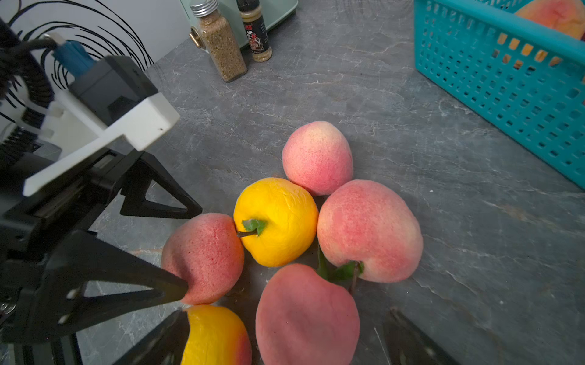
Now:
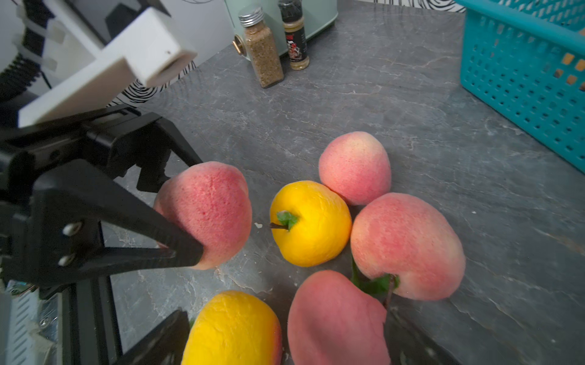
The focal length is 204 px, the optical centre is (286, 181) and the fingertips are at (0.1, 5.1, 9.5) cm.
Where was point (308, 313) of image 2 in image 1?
[273, 310]
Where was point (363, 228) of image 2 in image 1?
[327, 217]
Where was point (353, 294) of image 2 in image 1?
[317, 286]
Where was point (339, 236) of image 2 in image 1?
[308, 229]
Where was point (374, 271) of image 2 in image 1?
[339, 259]
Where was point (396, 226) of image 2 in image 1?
[358, 214]
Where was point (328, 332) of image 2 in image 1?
[292, 327]
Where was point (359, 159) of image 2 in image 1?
[319, 149]
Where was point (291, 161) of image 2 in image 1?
[258, 157]
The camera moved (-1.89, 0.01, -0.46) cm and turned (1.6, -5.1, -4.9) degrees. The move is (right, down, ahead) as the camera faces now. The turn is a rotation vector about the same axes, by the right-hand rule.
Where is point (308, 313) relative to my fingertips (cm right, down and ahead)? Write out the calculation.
In image 1: (273, 310)
Lens distortion: small
Without the rotation = (273, 310) rotated by (-1.6, 5.1, 4.9) degrees = (280, 317)
Disparity in x = 280 − 308 = -28 px
Pixels from centre = 280 − 286 = -6 px
Depth = (focal length × move right − pixels from centre × move ahead) / disparity = (204 × (-1.89) − (-6) × (-0.46)) / (-28) = (-385.56 − 2.76) / (-28) = -388.32 / (-28) = 13.9 cm
Right of the camera ≈ 1.5 cm
Down from the camera ≈ 8.4 cm
From the fingertips = (right, down, depth) − fingertips = (1.5, 8.4, 13.9) − (0.1, 5.1, 9.5) = (1.4, 3.3, 4.4) cm
Would closing now pinch that exact spot? no
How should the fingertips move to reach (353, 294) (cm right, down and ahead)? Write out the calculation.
In image 1: (317, 286)
Lens distortion: small
Without the rotation = (317, 286) rotated by (-1.6, 5.1, 4.9) degrees = (327, 298)
Disparity in x = 327 − 353 = -26 px
Pixels from centre = 327 − 286 = 41 px
Depth = (focal length × move right − pixels from centre × move ahead) / disparity = (204 × (-1.89) − 41 × (-0.46)) / (-26) = (-385.56 − (-18.86)) / (-26) = -366.7 / (-26) = 14.1 cm
Right of the camera ≈ 4.7 cm
Down from the camera ≈ 7.3 cm
From the fingertips = (right, down, depth) − fingertips = (4.7, 7.3, 14.1) − (0.1, 5.1, 9.5) = (4.6, 2.2, 4.6) cm
Would closing now pinch that exact spot? no
